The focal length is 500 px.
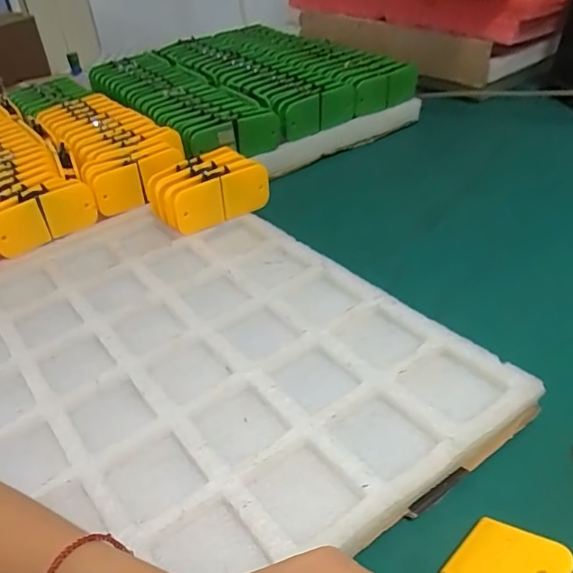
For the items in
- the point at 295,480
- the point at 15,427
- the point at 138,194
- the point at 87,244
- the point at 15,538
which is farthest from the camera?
the point at 138,194

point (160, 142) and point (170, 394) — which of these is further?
point (160, 142)

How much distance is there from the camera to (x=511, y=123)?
78.7cm

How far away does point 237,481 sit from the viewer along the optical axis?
293mm

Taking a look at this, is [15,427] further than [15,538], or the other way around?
[15,427]

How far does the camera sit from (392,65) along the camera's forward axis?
792 mm

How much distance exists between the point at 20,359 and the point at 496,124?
2.295ft

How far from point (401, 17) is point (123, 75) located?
1.545ft

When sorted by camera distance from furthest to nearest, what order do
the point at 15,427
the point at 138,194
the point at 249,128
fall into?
1. the point at 249,128
2. the point at 138,194
3. the point at 15,427

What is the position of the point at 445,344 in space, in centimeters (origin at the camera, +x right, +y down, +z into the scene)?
(11.8, 4.7, 38.9)

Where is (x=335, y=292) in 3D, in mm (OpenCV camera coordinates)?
(42, 9, 458)

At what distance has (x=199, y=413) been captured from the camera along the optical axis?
351 mm

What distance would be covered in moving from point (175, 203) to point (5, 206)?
0.574 feet

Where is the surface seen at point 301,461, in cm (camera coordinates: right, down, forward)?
(1.0, 11.5, 31.6)

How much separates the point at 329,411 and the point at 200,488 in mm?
102

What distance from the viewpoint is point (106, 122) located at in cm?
67.6

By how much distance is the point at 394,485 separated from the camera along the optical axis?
0.29 meters

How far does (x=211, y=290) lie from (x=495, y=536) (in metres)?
0.31

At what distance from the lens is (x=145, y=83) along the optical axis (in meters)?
0.81

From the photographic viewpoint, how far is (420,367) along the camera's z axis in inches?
14.75

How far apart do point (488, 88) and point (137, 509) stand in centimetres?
80.4

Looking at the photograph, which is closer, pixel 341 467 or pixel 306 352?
pixel 341 467

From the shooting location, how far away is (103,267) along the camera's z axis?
0.50 m
